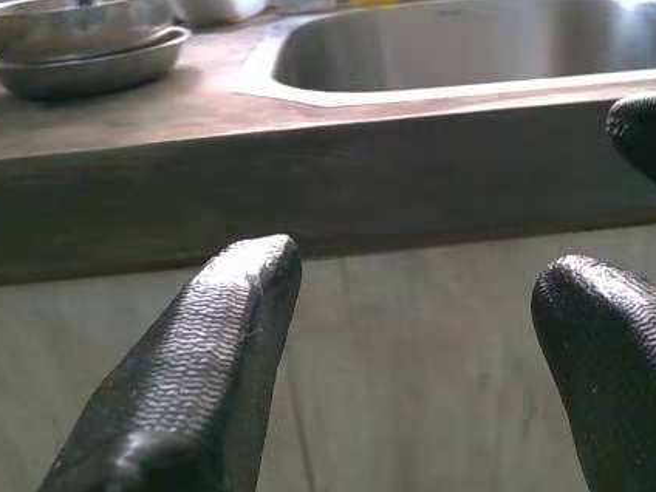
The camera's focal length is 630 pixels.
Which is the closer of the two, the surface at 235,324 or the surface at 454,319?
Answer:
The surface at 235,324
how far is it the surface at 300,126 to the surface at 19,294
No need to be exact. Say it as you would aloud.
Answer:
Eight inches
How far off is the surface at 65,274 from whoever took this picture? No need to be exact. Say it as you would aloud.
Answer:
Fifteen inches
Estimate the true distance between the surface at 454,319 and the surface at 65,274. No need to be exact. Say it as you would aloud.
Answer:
Ten inches
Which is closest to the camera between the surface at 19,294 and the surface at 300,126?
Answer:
The surface at 300,126
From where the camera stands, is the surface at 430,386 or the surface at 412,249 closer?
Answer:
The surface at 412,249
